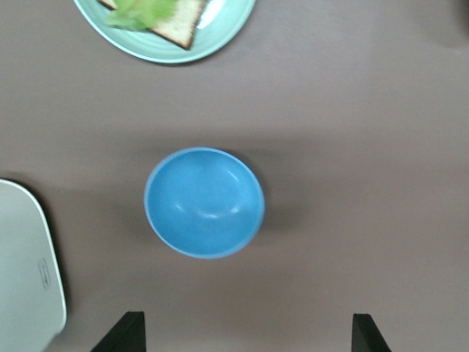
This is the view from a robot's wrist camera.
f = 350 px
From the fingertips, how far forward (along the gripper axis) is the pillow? I can't tell, because I don't see any pillow.
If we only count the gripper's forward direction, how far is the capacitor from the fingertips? The camera can't see the capacitor from here.
green plate visible? True or false? True.
